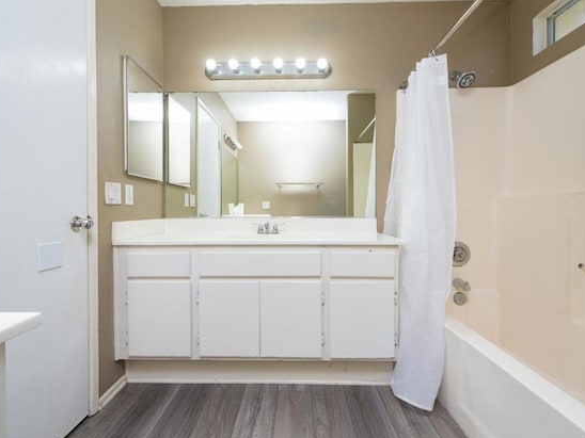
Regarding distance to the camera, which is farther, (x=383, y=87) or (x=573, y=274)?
(x=383, y=87)

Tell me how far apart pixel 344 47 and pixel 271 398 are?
7.65 ft

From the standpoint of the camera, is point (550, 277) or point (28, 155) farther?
point (550, 277)

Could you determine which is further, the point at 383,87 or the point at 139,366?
the point at 383,87

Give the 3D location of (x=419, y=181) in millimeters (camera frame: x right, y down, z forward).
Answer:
(706, -209, 1646)

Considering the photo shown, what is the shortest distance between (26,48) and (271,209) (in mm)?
1475

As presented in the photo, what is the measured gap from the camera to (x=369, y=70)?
6.97ft

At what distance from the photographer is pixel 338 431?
137cm

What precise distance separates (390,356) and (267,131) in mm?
1655

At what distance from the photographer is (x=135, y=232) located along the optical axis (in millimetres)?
1772

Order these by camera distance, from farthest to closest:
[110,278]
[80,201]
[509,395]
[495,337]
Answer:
1. [495,337]
2. [110,278]
3. [80,201]
4. [509,395]

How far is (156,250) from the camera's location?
1652 mm

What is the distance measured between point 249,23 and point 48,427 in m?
2.56

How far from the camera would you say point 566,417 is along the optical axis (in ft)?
2.89

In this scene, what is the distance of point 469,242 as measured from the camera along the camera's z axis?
6.90 feet

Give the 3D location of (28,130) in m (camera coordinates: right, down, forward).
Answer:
(-0.99, -0.33, 1.10)

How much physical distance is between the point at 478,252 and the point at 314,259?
1285 millimetres

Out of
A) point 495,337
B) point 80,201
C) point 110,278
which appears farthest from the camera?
point 495,337

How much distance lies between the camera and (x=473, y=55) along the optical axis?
83.3 inches

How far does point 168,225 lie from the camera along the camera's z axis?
2.13m

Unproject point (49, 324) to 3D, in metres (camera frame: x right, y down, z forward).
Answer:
(-1.01, 0.44, 1.21)

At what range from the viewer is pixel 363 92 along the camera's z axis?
2.12 metres

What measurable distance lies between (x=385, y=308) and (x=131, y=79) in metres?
1.99
